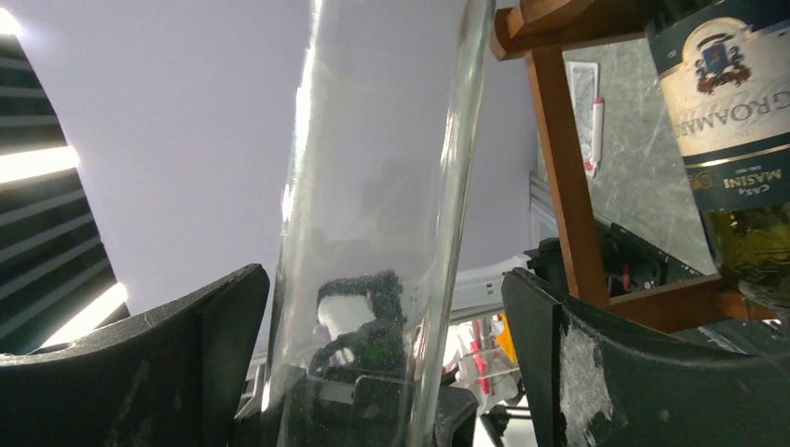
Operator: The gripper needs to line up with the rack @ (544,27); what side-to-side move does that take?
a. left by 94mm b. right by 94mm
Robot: b.
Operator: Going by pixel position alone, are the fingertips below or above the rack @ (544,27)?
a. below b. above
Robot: a.
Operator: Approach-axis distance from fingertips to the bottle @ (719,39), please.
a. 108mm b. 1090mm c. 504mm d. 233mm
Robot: a.
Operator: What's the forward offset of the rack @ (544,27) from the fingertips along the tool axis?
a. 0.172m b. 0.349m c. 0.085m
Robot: a.
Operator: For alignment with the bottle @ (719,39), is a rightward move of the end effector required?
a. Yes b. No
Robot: a.
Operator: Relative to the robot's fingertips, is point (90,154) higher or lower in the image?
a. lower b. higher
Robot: b.
